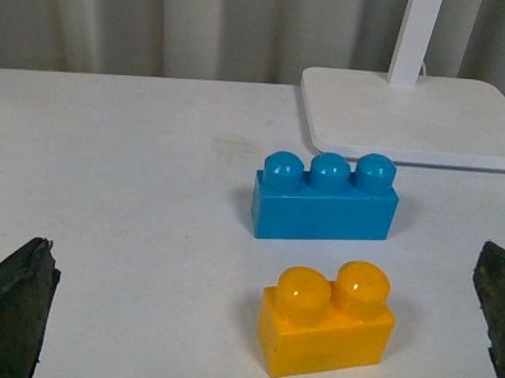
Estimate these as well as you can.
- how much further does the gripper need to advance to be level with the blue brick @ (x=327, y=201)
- 21.0 cm
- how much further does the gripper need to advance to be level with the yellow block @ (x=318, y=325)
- 10.3 cm
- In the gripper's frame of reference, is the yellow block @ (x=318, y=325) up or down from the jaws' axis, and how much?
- 13.2 cm down
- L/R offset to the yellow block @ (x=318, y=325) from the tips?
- 4.4 cm to the right
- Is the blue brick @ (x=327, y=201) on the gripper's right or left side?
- Right
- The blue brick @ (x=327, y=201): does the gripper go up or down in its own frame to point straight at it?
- Down
